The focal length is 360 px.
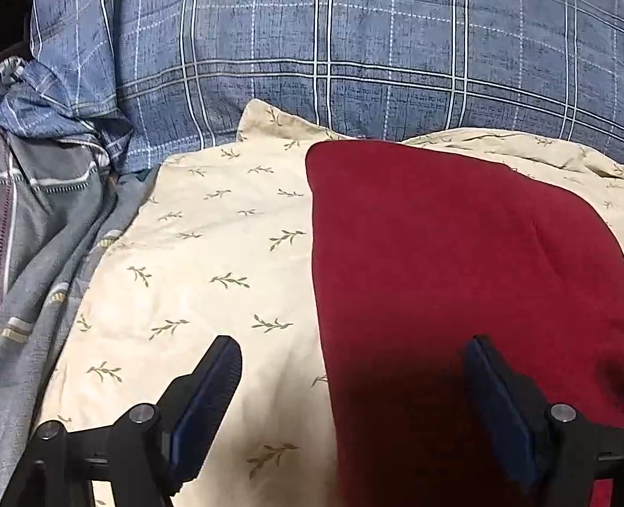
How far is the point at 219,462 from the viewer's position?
14.4 centimetres

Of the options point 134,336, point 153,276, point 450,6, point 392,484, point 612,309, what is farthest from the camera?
point 450,6

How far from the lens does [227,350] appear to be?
10.8 centimetres

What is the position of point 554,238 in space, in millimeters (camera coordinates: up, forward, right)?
(7, 164, 132)

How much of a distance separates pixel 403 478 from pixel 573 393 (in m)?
0.077

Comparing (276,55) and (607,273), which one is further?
(276,55)

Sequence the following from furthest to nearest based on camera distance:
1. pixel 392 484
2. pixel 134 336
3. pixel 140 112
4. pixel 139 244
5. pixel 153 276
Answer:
pixel 140 112, pixel 139 244, pixel 153 276, pixel 134 336, pixel 392 484

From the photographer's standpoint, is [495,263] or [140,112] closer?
[495,263]

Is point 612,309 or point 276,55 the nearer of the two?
point 612,309

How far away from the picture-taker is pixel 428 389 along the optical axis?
12.5 cm

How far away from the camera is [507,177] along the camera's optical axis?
0.197m

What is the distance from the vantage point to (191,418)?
0.259 feet

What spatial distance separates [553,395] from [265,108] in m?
0.350

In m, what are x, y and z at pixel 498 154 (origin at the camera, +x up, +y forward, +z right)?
(0.111, 0.353, 0.207)

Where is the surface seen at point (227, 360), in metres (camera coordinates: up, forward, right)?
(-0.033, 0.108, -0.027)

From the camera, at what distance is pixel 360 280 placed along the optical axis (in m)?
0.160

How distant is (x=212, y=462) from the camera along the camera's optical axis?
14.4 centimetres

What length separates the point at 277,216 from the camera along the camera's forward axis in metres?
0.273

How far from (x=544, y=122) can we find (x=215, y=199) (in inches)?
15.01

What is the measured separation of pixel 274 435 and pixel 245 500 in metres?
0.036

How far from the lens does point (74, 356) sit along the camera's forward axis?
0.629 ft

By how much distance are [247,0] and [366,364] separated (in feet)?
1.267

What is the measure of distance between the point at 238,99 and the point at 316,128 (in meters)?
0.092
